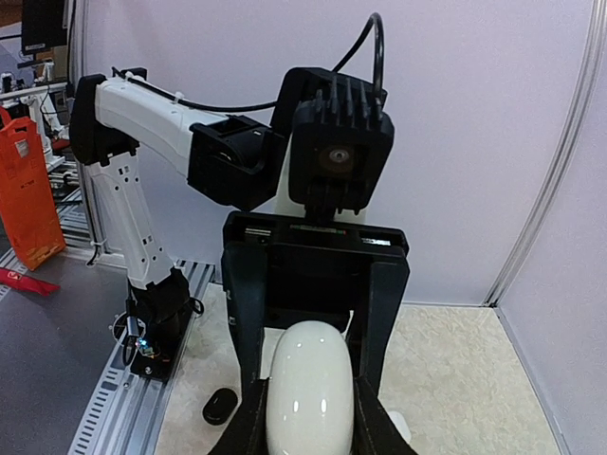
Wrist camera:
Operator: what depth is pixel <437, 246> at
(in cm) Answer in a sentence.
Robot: The z-distance from the camera to pixel <437, 246> is 69 cm.
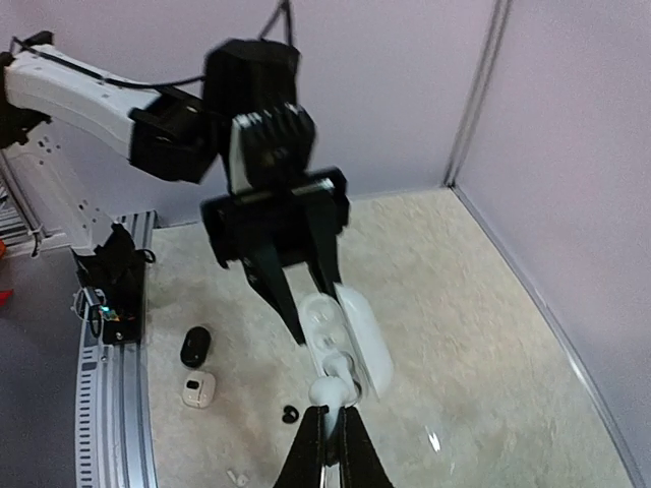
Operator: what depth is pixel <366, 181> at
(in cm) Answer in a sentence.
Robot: The z-distance from the camera to pixel <366, 181> is 81 cm.
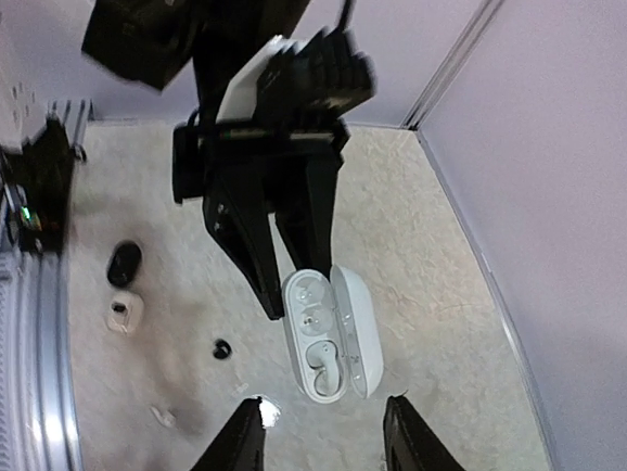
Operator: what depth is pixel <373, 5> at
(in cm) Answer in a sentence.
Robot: The z-distance from the camera to pixel <373, 5> is 57 cm.
